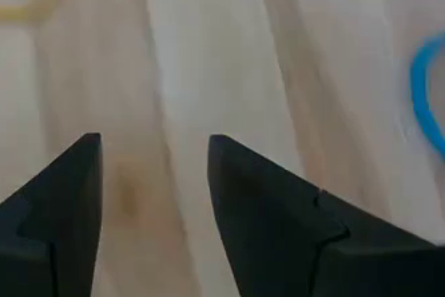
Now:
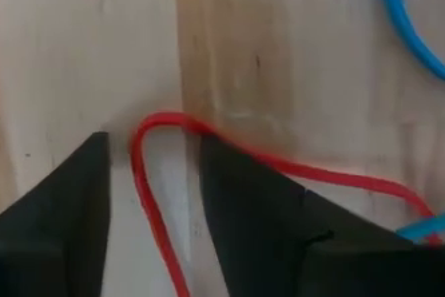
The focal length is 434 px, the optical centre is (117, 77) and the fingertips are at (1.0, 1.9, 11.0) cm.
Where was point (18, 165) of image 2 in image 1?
[202, 287]
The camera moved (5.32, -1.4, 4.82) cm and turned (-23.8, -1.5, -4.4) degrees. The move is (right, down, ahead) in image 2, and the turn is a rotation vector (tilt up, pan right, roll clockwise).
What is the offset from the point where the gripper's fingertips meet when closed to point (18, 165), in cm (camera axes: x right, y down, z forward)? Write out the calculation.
Match in image 1: (202, 287)
Lens distortion: small
Corrected for the turn = (202, 287) rotated by (23.8, 1.5, 4.4) degrees = (196, 98)
Parallax in x = 196 - 18 = 178 px
Pixels from centre = 196 - 117 = 79 px
Depth = (focal length * move right - pixels from centre * move ahead) / parallax = (434 * 5.32 - 79 * 4.82) / 178 = (2308.88 - 380.78) / 178 = 1928.1 / 178 = 10.8 cm
Right of the camera = (x - centre x) * depth / focal length = (18 - 117) * 10.8 / 434 = -2.5 cm
Down from the camera = (y - centre y) * depth / focal length = (165 - 77) * 10.8 / 434 = 2.2 cm
From the fingertips = (right, down, depth) - fingertips = (-2.5, 2.2, 10.8) - (1.0, 1.9, 11.0) = (-3.5, 0.3, -0.2) cm
Between the fingers? maybe
